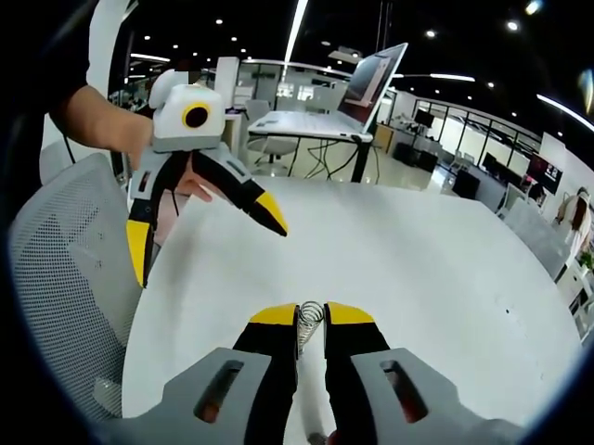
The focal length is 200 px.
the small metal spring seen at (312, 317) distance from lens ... 114 millimeters
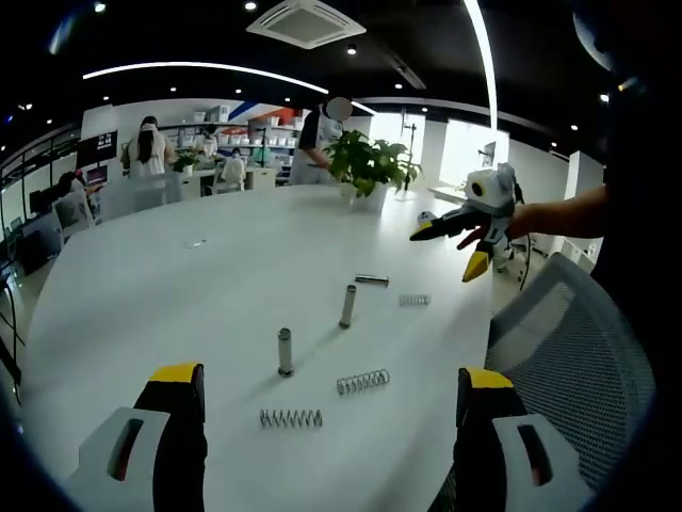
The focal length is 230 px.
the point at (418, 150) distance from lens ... 4562 millimeters
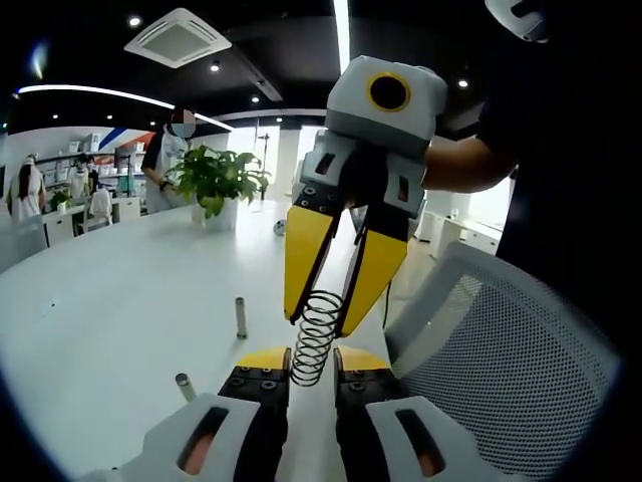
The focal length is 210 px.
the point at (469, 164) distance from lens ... 246 millimeters
